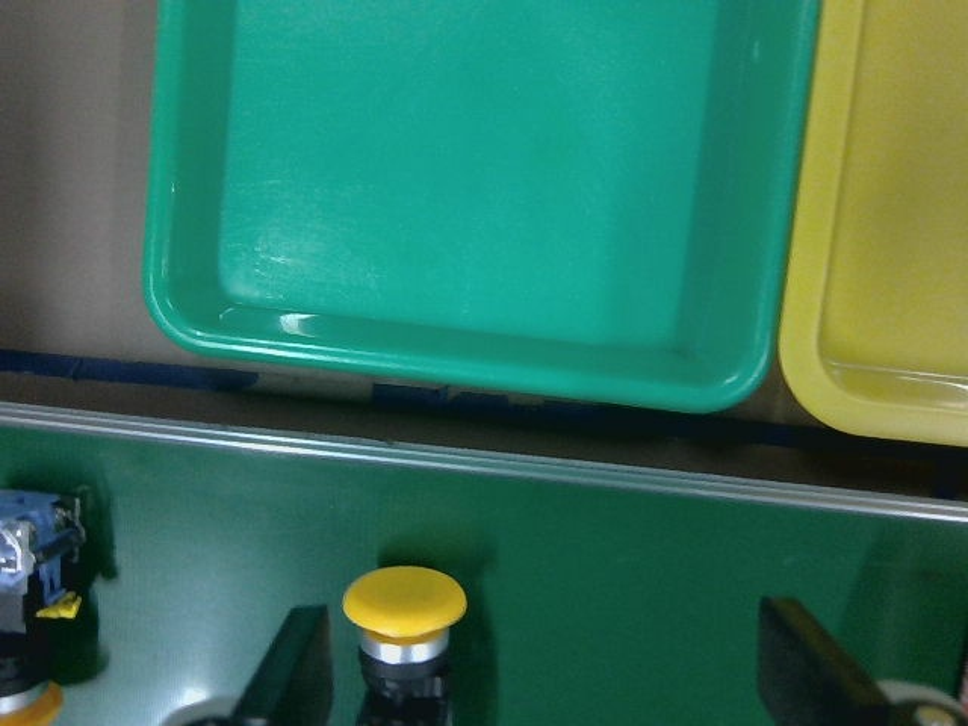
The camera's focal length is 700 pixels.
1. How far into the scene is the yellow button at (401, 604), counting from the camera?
22.3 cm
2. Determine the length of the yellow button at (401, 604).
3.9 cm
